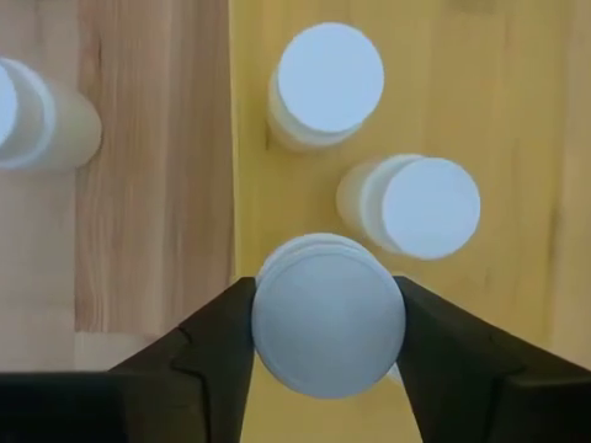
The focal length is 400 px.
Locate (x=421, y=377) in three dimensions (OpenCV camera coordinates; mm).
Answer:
(27, 33, 85)

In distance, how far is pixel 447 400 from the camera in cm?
7.5

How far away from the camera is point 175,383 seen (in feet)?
0.166

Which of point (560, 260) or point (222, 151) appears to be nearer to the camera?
point (222, 151)

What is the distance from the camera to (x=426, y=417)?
0.083 metres

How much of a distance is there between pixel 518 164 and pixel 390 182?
12.2cm

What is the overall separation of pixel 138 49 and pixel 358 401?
0.721 ft

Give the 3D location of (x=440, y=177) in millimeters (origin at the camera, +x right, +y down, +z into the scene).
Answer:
(51, -15, 142)

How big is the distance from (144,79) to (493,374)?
7.65 inches

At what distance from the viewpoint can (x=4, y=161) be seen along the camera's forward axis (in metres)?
0.138

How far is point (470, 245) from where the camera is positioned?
224 millimetres

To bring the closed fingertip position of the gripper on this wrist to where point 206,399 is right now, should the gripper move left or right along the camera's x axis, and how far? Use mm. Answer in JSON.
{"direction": "left", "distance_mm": 21}

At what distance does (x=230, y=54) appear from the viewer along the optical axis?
0.198 m

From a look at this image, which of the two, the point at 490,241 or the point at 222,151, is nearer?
the point at 222,151

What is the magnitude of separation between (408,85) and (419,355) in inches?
6.41

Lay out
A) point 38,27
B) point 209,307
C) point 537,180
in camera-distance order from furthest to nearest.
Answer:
point 537,180 → point 38,27 → point 209,307

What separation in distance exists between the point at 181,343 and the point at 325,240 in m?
0.047

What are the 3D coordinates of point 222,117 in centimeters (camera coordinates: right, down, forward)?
(-3.7, -5.3, 20.1)

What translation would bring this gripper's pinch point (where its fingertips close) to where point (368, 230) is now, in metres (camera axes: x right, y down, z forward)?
(0.021, -0.016, 0.050)

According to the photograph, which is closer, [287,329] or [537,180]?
[287,329]

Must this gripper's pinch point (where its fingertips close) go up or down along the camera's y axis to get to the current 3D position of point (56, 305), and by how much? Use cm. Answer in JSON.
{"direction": "down", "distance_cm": 2.5}

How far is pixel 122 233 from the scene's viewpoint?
0.664 feet

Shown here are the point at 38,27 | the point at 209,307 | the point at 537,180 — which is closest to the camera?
the point at 209,307

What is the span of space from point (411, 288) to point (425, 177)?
0.186 feet

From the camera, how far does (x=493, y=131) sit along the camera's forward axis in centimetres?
21.8

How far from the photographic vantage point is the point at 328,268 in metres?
0.096

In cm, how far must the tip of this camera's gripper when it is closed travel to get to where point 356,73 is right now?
7.5
